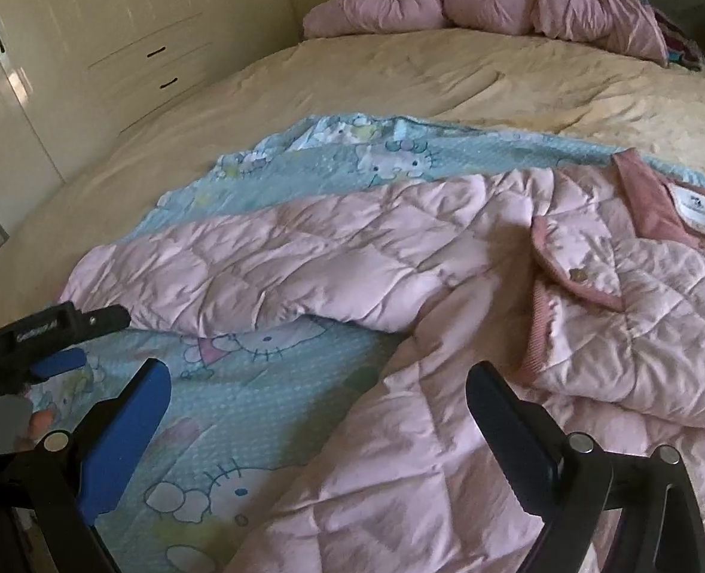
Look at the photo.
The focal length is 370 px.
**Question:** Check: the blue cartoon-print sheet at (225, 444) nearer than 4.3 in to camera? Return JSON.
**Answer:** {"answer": false}

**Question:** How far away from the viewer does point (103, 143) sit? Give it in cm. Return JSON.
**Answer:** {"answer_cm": 143.7}

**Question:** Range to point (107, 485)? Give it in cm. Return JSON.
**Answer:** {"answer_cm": 6.4}

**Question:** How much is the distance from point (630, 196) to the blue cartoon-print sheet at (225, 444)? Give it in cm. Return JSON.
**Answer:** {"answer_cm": 41.9}

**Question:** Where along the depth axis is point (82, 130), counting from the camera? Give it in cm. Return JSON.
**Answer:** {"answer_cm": 130.7}

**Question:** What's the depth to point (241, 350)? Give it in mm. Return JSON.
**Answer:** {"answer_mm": 292}

